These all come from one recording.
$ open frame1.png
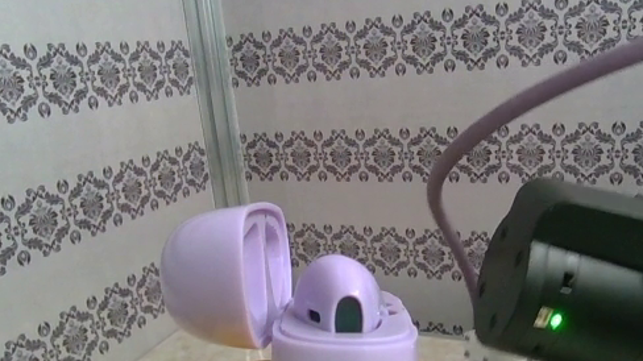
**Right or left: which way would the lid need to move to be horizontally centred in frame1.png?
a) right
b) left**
a)

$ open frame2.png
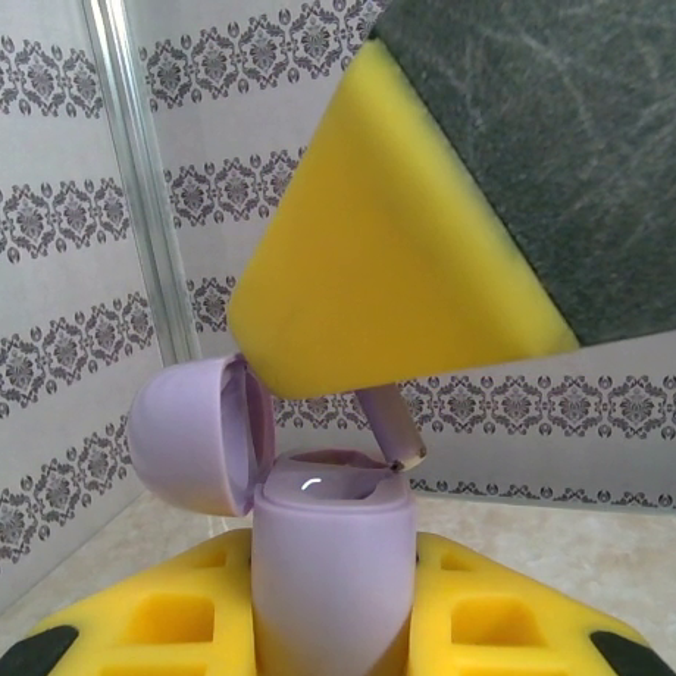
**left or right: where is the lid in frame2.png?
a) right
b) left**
b)

